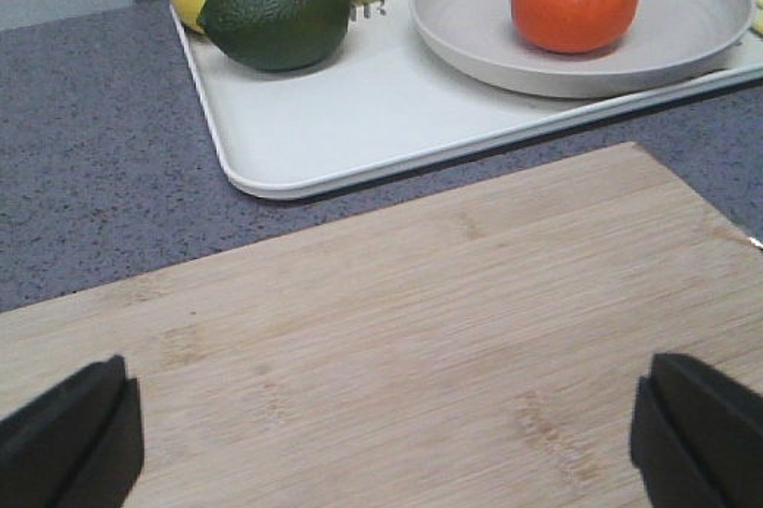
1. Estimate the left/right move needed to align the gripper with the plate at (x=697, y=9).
My estimate is 7.9 in right.
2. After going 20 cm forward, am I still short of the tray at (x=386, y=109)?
yes
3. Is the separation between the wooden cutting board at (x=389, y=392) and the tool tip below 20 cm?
yes
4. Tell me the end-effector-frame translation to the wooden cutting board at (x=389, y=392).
It's 0.1 in right, 2.4 in down and 4.4 in forward.
